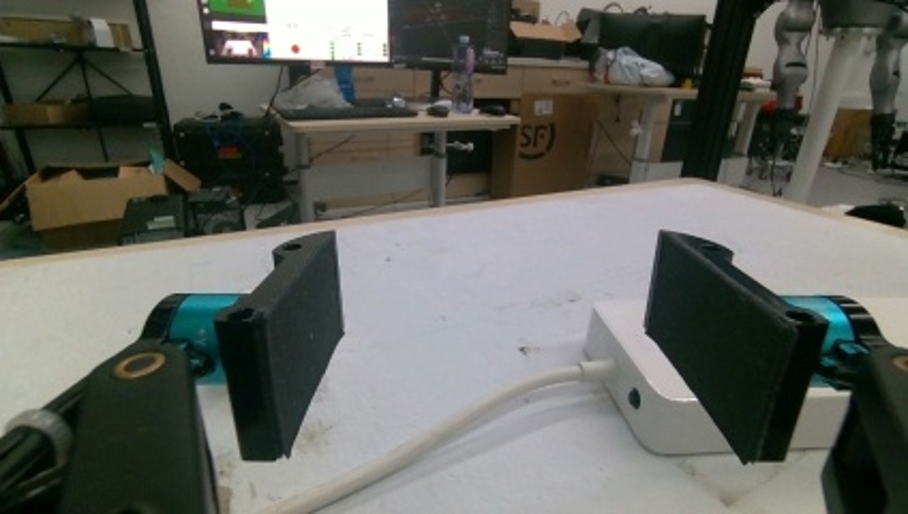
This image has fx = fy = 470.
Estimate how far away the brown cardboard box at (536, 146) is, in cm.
306.0
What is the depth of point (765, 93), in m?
2.292
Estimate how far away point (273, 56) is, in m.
1.534
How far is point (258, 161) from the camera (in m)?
2.594
